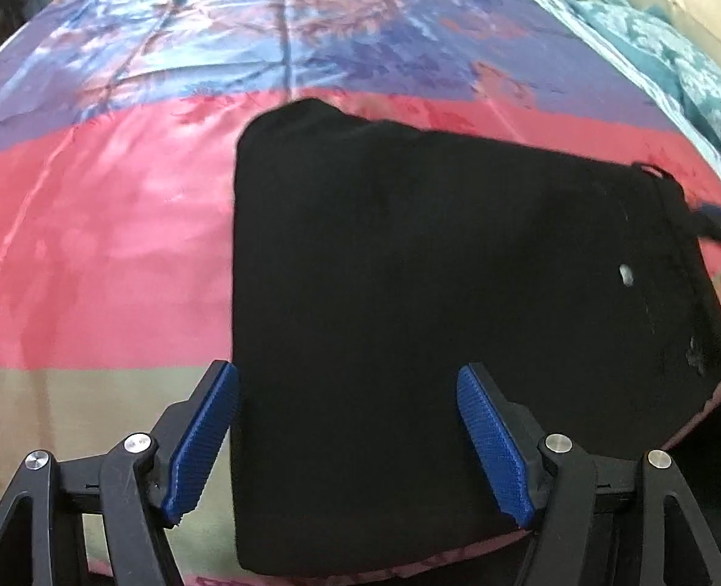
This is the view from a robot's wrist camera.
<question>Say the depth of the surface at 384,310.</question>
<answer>15.7cm</answer>
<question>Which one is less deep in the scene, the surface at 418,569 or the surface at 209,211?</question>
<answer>the surface at 418,569</answer>
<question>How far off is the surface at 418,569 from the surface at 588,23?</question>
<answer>107.3cm</answer>
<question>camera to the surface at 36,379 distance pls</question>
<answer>15.7cm</answer>
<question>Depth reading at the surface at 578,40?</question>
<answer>56.8cm</answer>
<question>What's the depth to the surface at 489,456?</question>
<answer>9.0cm</answer>
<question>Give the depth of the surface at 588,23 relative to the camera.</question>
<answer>62.6cm</answer>
